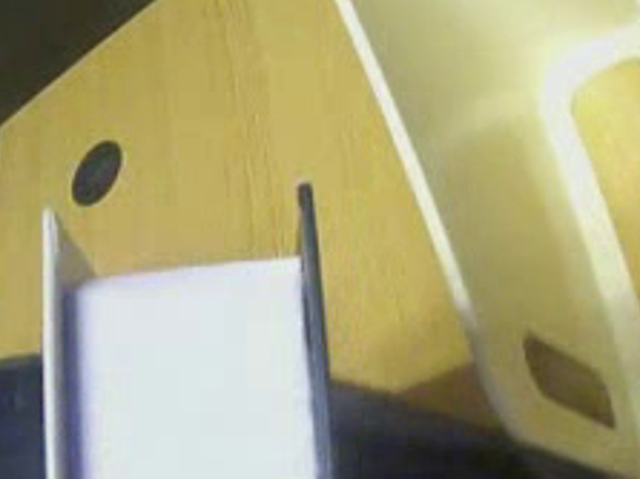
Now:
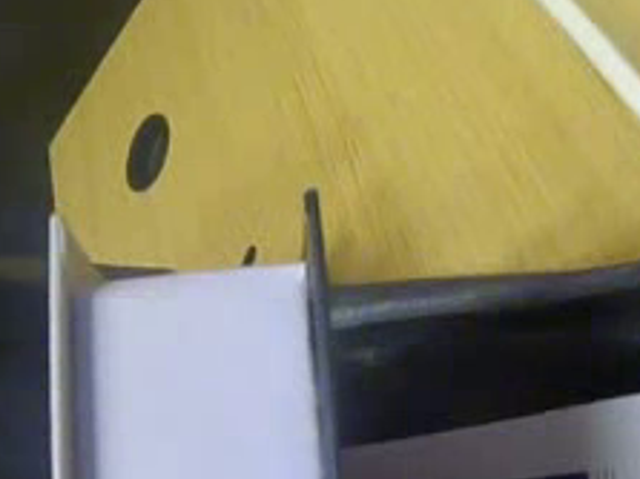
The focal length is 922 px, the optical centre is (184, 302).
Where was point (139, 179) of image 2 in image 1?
[84, 194]
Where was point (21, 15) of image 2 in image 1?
[15, 19]
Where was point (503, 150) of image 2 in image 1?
[391, 284]
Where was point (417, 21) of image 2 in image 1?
[358, 152]
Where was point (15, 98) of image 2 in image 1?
out of view
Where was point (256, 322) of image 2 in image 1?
moved
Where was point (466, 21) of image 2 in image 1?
[396, 168]
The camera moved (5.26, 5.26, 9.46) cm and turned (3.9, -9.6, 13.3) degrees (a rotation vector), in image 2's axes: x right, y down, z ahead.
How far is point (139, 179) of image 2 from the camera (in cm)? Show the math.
Match in image 1: (84, 194)
Lens distortion: too large to triangulate
Depth ≈ 61.8 cm
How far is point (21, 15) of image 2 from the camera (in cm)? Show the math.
Match in image 1: (15, 19)
Lens distortion: too large to triangulate
Depth ≈ 63.8 cm
